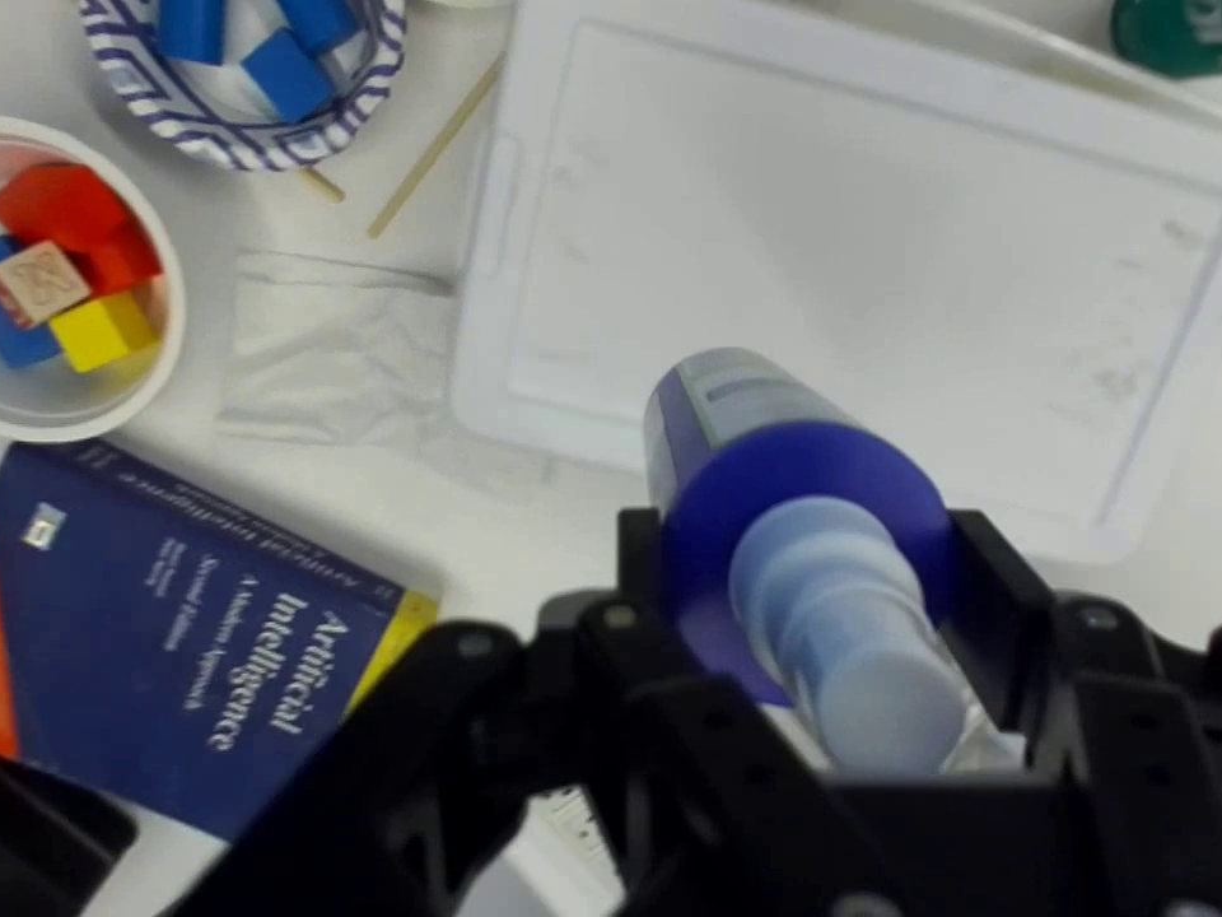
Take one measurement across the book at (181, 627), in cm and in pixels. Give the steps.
Real size ≈ 19.2 cm
Endpoints: (114, 792), (232, 505)
Size in the image = √((232 − 114)² + (792 − 505)²) = 310 px
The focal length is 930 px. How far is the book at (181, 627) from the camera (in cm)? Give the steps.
Distance = focal length × real size ÷ size in the image = 930 × 19.2 ÷ 310 = 57.6 cm
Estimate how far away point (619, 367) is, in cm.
40.6
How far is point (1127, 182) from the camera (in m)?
0.39
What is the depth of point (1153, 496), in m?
0.43
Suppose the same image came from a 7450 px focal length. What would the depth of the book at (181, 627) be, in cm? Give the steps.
Distance = focal length × real size ÷ size in the image = 7450 × 19.2 ÷ 310 = 461.4 cm
